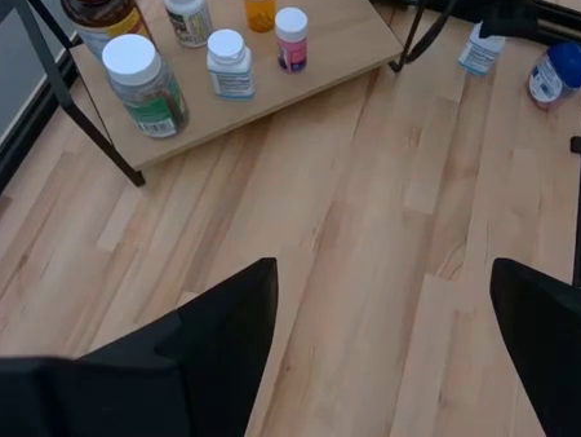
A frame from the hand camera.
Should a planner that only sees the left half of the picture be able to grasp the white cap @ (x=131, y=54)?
yes
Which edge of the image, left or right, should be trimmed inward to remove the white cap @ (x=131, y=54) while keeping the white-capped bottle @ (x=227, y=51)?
left
